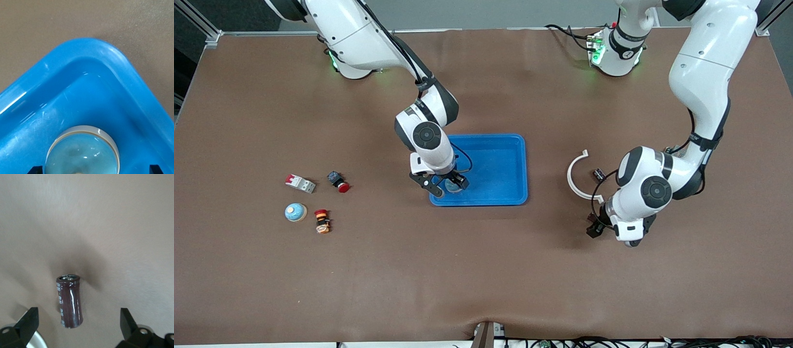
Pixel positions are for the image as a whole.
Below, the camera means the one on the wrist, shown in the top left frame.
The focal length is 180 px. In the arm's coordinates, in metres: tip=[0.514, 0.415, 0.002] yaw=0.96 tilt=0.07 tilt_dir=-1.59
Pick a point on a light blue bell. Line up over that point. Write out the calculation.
Light blue bell: at (82, 165)
Where the gripper would land: (96, 168)
Error right in the image ≈ -0.005 m
Error up in the image ≈ 0.021 m
Image right, in the arm's axes = (cos(yaw), sin(yaw)) = (cos(0.96), sin(0.96)) = (0.574, 0.819)
Image up, in the arm's axes = (-sin(yaw), cos(yaw)) = (-0.819, 0.574)
Move = error right × image right + error up × image up = -0.005 × (0.574, 0.819) + 0.021 × (-0.819, 0.574) = (-0.020, 0.008) m
Target = tip + move = (0.514, 0.415) + (-0.020, 0.008) = (0.494, 0.423) m
Length of the move = √((-0.020)² + 0.008²) = 0.022 m
Lined up already (within 0.02 m)? 0.022 ≥ 0.02, so no
